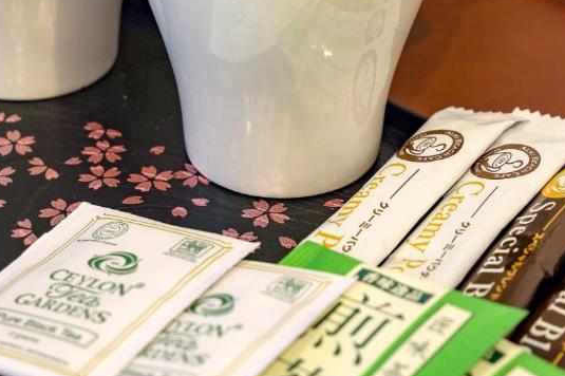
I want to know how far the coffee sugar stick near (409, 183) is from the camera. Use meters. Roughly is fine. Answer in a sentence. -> The coffee sugar stick near (409, 183) has a depth from the camera of 0.48 meters.
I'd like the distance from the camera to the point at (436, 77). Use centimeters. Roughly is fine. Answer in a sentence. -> From the viewpoint of this photo, the point at (436, 77) is 56 centimeters away.
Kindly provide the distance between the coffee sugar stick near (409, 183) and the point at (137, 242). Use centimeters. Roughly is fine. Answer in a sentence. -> The distance separating the coffee sugar stick near (409, 183) and the point at (137, 242) is roughly 7 centimeters.
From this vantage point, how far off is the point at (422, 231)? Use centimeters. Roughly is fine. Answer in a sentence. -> The distance between the lens and the point at (422, 231) is 47 centimeters.
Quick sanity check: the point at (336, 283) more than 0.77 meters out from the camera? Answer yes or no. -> no
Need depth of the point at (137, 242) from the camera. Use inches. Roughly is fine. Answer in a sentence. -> Seen from the camera, the point at (137, 242) lies at a depth of 18 inches.
